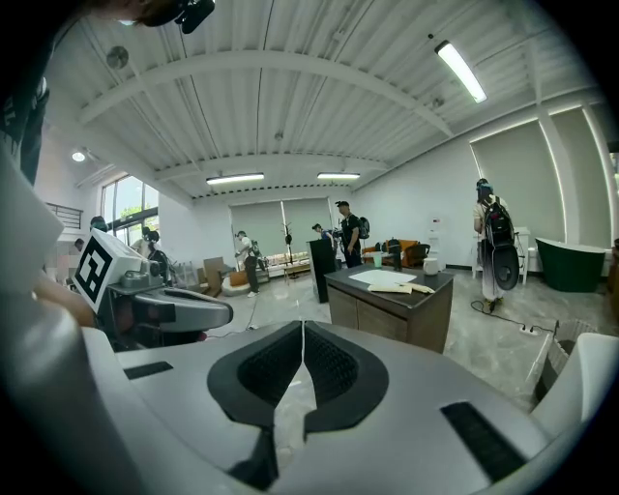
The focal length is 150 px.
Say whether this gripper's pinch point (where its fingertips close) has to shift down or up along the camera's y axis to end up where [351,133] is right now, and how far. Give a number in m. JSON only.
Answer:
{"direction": "up", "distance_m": 2.159}

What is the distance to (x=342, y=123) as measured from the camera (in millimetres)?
1936

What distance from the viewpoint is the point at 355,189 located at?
16.343 ft

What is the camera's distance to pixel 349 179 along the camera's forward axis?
15.003 ft

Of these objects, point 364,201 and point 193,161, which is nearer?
point 193,161

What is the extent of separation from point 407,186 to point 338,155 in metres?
1.962

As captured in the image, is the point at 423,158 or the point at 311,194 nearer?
the point at 423,158

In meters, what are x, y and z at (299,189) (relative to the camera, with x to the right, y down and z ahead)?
(-0.253, -1.985, 4.784)

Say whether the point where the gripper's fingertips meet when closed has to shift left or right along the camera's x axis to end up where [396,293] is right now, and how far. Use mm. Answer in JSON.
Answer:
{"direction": "right", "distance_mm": 438}

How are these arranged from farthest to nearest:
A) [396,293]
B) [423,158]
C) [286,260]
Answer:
[286,260], [423,158], [396,293]

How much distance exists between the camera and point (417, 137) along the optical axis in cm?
219.6

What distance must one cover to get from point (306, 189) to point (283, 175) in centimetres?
128.1

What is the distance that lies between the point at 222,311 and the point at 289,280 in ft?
13.279

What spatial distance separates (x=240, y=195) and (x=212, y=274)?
2.543 meters

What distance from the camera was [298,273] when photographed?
454.1cm

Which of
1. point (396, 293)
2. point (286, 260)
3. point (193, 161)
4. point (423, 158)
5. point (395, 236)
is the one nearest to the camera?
point (396, 293)

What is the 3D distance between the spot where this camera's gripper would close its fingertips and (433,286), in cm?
79.4

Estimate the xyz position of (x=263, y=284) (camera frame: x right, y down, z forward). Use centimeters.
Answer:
(-124.8, 106.7, 405.8)

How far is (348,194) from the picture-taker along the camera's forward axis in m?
5.251

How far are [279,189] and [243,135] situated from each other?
2707mm

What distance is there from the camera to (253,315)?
2.231m

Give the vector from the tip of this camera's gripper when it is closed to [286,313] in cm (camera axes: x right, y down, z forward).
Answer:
(-30.7, 98.3, 206.0)

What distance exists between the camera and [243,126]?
1684 mm

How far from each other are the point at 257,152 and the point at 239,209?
7.763ft

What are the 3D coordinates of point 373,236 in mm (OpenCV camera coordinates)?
(2267, -390, 4661)

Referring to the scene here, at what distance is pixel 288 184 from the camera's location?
4.395m

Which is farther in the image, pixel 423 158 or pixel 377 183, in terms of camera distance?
pixel 377 183
